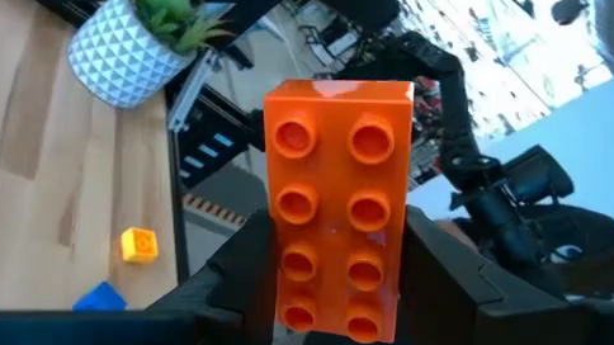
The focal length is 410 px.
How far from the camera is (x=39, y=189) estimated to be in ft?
1.33

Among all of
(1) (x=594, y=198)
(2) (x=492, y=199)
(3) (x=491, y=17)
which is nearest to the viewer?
(2) (x=492, y=199)

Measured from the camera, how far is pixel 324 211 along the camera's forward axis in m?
0.09

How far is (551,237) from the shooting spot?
23.93 inches

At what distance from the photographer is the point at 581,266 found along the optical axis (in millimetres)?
605

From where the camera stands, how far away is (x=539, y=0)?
3502 mm

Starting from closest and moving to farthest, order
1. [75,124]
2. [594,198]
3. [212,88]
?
[75,124] → [212,88] → [594,198]

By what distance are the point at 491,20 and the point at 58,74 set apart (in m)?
4.00

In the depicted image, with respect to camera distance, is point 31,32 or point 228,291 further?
point 31,32

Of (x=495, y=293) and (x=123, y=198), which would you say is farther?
(x=123, y=198)

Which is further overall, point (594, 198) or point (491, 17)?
point (491, 17)

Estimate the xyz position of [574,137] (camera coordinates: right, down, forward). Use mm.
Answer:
(2088, -274, 3226)

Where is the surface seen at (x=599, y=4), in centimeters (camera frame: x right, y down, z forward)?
(227.3, -130.7, 317.4)

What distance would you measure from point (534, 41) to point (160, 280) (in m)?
4.00

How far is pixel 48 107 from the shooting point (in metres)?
0.47

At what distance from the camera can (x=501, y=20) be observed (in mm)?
3696

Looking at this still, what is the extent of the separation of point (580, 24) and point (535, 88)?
60.8 centimetres

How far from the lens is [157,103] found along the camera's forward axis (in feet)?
2.19

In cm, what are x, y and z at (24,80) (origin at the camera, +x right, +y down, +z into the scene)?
(-32.6, -10.6, 46.1)

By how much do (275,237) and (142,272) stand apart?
0.41 metres

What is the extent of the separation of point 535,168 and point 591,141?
320.9 cm

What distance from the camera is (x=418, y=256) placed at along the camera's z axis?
8.5cm

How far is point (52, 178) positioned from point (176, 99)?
284 mm
